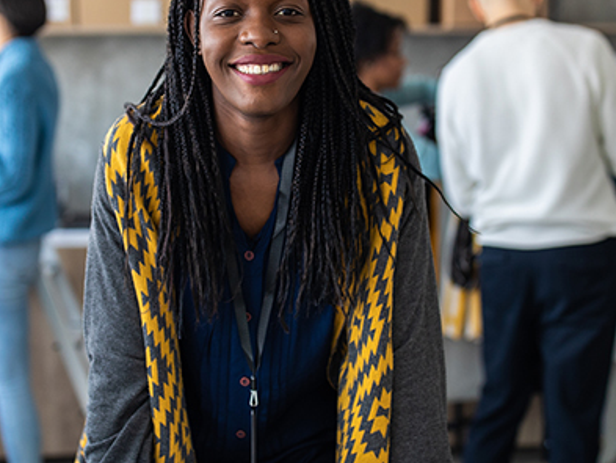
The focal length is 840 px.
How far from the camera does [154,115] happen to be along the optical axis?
1.14m

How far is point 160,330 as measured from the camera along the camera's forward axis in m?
1.08

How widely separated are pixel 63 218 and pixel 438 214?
1.45 m

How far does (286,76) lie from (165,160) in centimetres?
20

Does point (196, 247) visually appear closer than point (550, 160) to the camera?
Yes

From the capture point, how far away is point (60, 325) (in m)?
2.72

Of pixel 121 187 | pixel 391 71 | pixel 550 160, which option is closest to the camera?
pixel 121 187

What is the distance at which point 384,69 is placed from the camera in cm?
247

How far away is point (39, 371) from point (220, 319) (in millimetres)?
2025

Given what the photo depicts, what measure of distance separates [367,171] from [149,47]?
2.78m

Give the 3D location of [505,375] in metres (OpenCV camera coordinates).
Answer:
(0.50, 0.37, 2.18)

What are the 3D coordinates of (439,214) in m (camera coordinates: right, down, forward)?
(0.44, -0.06, 2.83)

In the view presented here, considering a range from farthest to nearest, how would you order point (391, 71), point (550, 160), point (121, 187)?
1. point (391, 71)
2. point (550, 160)
3. point (121, 187)

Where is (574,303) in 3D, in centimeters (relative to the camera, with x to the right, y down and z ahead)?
(64, 17, 206)

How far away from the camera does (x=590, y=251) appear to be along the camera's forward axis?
6.72 feet

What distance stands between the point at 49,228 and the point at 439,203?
1.25 m

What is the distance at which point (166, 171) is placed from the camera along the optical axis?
3.62 ft

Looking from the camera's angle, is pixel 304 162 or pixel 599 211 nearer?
pixel 304 162

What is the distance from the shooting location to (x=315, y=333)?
116cm

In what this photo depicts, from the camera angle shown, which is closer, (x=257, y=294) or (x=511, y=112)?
(x=257, y=294)

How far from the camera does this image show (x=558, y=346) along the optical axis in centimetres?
209

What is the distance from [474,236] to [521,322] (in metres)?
0.56

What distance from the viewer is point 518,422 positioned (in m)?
2.24
